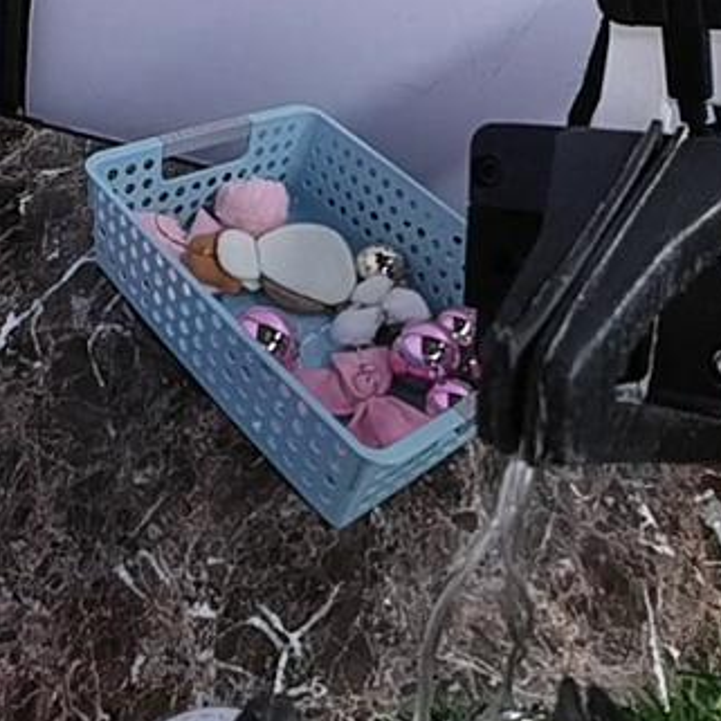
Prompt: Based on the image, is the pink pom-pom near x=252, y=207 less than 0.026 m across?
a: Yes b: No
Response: b

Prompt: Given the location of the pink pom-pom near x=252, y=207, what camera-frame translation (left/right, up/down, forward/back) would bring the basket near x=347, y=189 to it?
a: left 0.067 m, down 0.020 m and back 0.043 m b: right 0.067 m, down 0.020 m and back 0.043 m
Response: a

